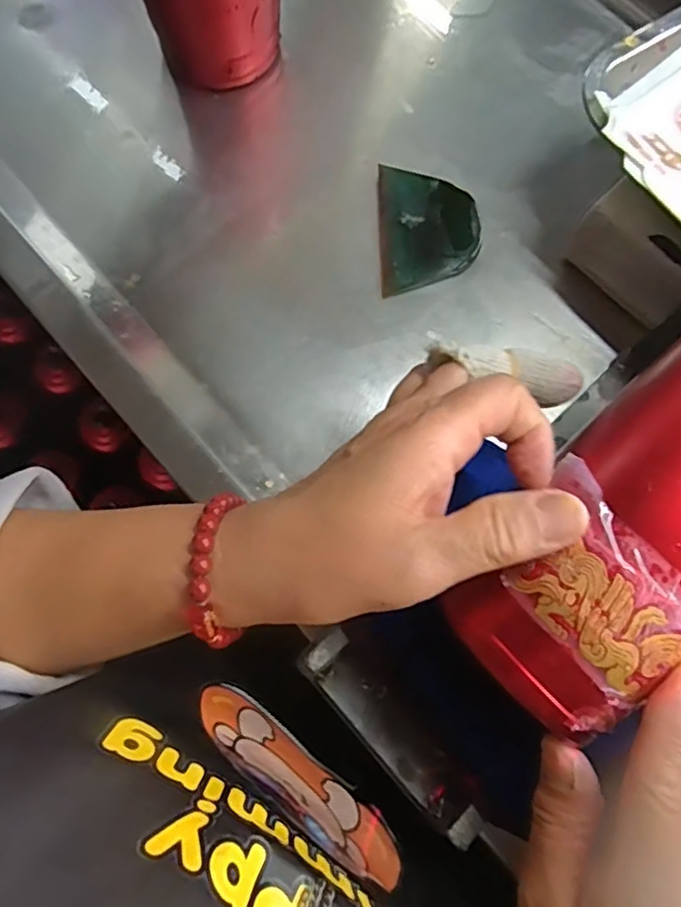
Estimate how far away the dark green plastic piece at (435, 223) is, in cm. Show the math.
Edges: (384, 165), (384, 298)
True span: about 7.9 cm
Span in the image = 298 - 165 = 133 px
Focal length: about 620 px
Depth = focal length * true span / span in the image = 620 * 7.9 / 133 = 36.8 cm
